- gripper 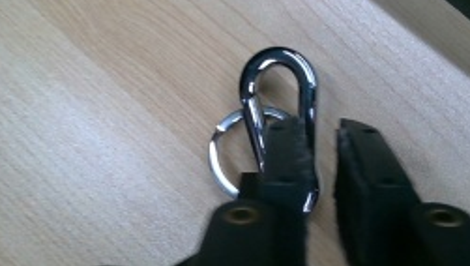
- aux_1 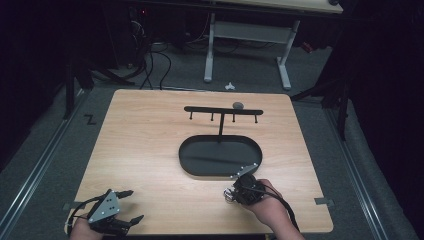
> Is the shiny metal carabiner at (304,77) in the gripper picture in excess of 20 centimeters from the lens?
no
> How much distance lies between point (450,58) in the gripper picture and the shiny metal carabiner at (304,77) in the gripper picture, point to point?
4.7 centimeters
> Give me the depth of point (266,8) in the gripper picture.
12.9 centimeters
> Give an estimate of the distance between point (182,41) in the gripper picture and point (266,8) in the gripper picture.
2.9 centimeters
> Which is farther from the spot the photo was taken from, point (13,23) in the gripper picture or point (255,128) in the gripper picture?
point (13,23) in the gripper picture
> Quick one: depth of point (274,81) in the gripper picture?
12.7 centimeters
